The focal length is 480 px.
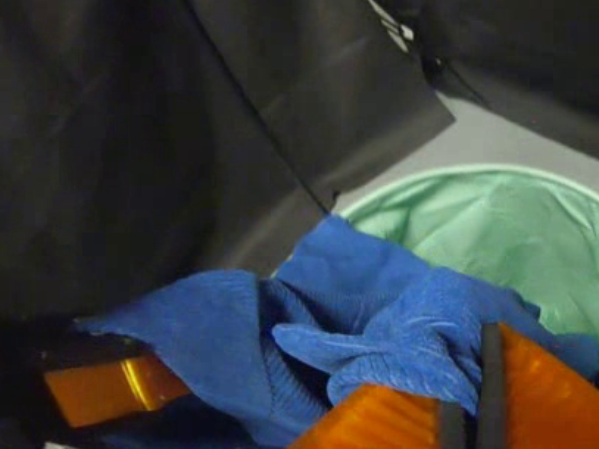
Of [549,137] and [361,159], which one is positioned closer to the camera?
[549,137]

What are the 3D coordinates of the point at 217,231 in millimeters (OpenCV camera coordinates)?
(-208, 26, 1174)

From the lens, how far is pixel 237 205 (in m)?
1.144

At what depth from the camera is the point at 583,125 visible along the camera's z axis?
736mm

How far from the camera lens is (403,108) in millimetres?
912

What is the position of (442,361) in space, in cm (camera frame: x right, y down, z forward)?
(3.5, 4.3, 11.8)

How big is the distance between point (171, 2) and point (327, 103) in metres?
0.392

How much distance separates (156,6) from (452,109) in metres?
0.668

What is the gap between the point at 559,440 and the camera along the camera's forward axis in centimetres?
8.2

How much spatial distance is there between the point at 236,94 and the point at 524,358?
91.6 centimetres

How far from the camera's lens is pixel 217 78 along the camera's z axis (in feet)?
2.980

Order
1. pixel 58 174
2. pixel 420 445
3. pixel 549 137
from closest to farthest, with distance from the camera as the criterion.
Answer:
1. pixel 420 445
2. pixel 549 137
3. pixel 58 174

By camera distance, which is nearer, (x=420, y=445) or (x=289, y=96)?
(x=420, y=445)

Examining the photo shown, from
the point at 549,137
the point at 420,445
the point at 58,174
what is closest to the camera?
the point at 420,445

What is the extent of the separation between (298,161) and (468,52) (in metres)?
0.441

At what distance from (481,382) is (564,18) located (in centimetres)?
71.3

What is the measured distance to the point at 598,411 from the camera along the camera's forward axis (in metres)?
0.088

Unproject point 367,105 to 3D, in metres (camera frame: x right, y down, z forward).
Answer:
(0.133, -0.272, 0.916)

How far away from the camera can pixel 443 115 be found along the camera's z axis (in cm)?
93.8

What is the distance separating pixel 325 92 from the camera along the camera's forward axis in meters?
0.909

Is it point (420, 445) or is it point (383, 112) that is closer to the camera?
point (420, 445)

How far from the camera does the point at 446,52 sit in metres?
0.858

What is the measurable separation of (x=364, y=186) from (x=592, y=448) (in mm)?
926
